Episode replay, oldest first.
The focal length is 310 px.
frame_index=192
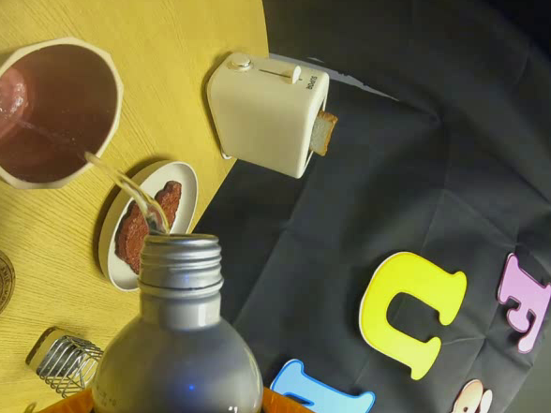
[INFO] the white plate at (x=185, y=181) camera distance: 45.5 centimeters
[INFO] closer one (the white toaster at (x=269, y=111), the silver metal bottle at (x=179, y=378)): the silver metal bottle
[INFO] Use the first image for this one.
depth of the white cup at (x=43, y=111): 14.5 centimeters
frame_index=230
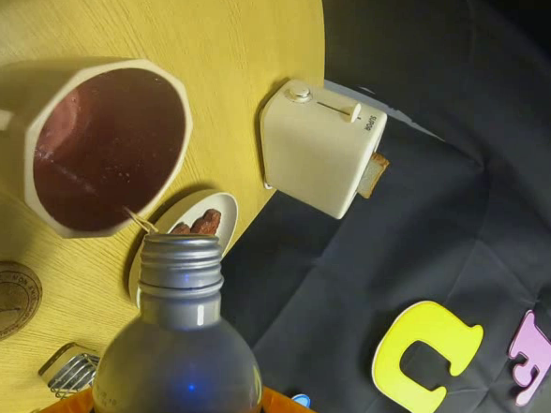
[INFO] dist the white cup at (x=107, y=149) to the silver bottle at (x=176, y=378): 13.6 centimeters
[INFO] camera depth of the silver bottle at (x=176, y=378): 7.4 centimeters
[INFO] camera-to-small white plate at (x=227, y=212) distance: 46.0 centimeters
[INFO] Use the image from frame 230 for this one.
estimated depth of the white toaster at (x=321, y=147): 41.4 centimeters
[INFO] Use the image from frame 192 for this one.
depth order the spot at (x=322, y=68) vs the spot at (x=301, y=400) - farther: the spot at (x=322, y=68)
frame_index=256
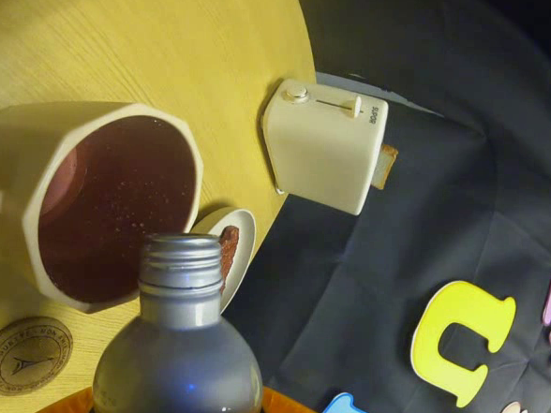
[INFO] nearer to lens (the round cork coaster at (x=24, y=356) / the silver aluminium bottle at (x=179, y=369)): the silver aluminium bottle
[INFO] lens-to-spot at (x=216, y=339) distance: 9.0 centimeters
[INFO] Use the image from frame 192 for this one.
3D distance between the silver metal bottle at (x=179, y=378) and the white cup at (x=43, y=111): 18.8 centimeters
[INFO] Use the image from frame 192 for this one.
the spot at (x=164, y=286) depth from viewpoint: 8.6 centimeters
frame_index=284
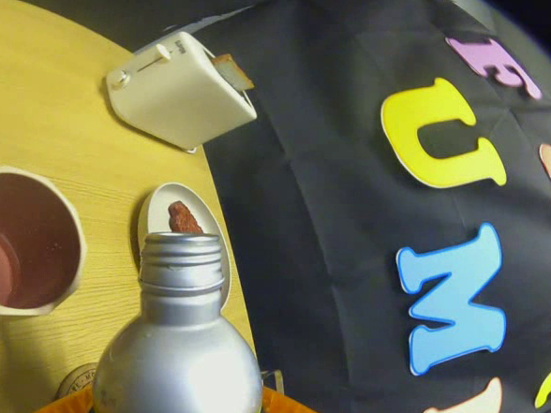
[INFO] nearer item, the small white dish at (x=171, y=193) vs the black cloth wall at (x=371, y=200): the small white dish
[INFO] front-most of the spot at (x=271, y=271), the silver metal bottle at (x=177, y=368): the silver metal bottle at (x=177, y=368)
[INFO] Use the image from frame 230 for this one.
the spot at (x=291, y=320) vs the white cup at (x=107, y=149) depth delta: 49.4 centimeters
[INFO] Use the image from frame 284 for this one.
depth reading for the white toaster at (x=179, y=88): 37.5 centimeters
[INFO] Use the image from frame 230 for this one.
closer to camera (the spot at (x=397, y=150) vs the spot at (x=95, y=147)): the spot at (x=95, y=147)
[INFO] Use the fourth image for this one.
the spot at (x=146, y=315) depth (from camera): 8.7 centimeters
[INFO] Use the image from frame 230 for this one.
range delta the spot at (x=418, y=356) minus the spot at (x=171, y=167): 49.0 centimeters
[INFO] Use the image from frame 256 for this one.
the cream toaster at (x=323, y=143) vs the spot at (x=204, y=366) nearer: the spot at (x=204, y=366)
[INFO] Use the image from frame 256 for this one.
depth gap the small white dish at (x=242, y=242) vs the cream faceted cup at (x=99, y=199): 32.5 centimeters
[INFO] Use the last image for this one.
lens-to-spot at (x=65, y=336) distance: 18.0 centimeters
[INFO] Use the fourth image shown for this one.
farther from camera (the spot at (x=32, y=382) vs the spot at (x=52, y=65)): the spot at (x=52, y=65)
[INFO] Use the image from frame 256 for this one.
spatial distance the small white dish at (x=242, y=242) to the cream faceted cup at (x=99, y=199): 33.5 centimeters
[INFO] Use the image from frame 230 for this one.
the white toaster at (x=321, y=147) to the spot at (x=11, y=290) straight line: 40.1 centimeters
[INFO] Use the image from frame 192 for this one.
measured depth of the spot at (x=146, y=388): 7.1 centimeters
